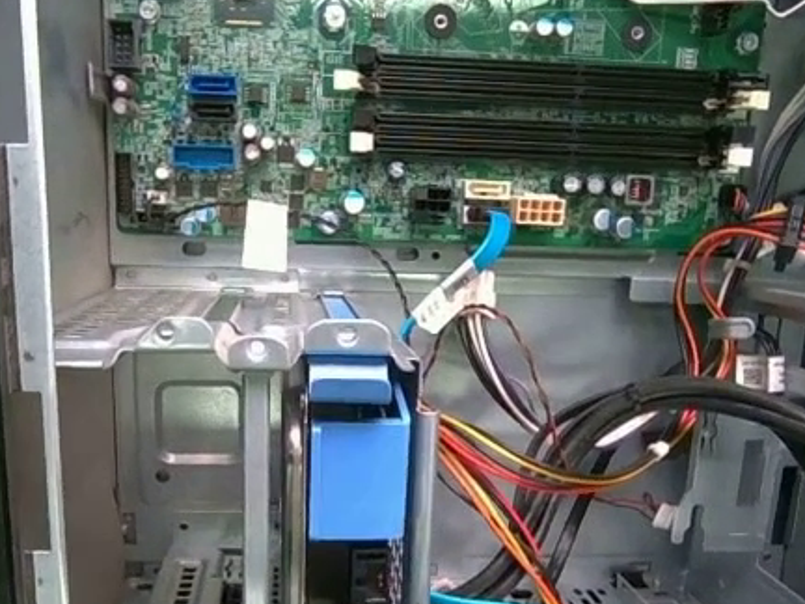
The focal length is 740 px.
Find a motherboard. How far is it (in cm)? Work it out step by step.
Pixel: (397, 79)
Opposite edges: (105, 82), (761, 82)
Size in the image = 761 - 105 = 656 px
Real size ≈ 24.1 cm
Depth = focal length * real size / size in the image = 740 * 24.1 / 656 = 27.2 cm
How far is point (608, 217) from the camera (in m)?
0.282
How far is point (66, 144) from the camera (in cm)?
22.6
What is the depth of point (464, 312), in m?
0.285
